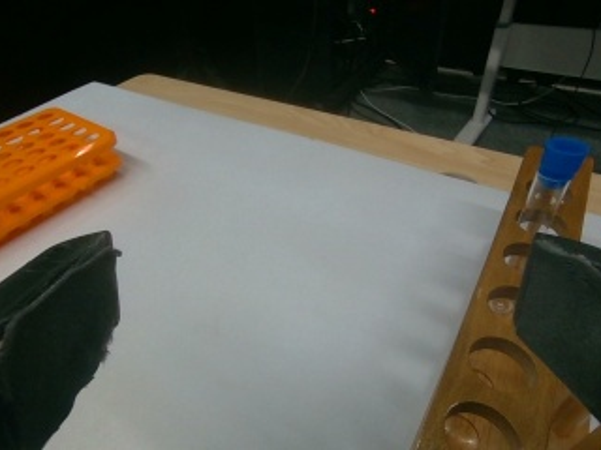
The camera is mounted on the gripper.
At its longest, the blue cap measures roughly 2 centimeters.
